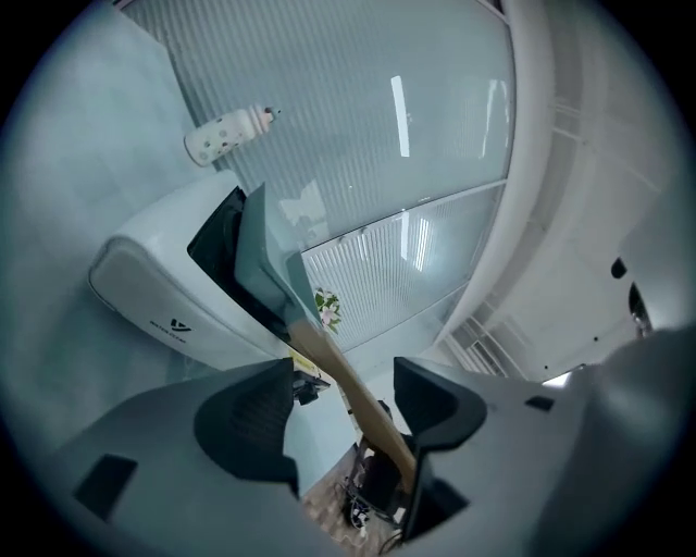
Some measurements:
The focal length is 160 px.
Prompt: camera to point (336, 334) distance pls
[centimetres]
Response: Depth: 116.3 cm.

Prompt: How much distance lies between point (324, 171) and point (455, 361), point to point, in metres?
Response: The distance is about 4.115 m.

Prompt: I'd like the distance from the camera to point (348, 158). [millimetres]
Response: Point (348, 158) sits about 474 mm away.

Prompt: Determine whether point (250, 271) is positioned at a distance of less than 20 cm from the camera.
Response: yes

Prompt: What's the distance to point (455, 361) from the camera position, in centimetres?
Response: 299.5 cm.

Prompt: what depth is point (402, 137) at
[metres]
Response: 0.478 m from the camera.

